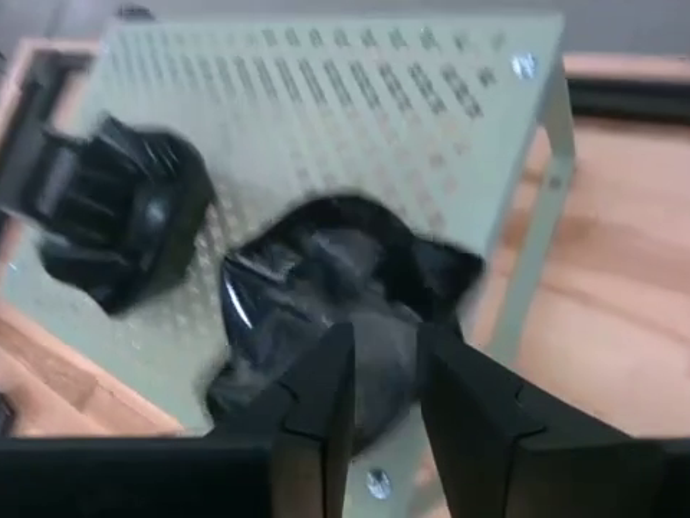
From the spot at (29,297) to the leaf-shaped plate at (341,281) it is 10.5 inches.
For the spot at (513,216) versus the leaf-shaped plate at (341,281), closer to the camera is the leaf-shaped plate at (341,281).
The depth of the spot at (0,376) is 22.1 inches.
The distance separating the spot at (607,137) and the spot at (0,376) is roughly 26.9 inches.
